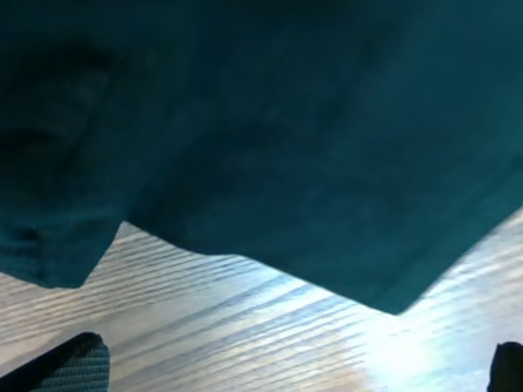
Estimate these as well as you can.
How far do you have to raise or lower the gripper, in its own frame, to point straight at the dark fabric at x=310, y=109?

Up: 39 mm

Advance the TCP 90 mm along its approach direction: would it remain short of the dark fabric at x=310, y=109?

No

What lateral correction lines the TCP up with the dark fabric at x=310, y=109?

Right: 3 mm

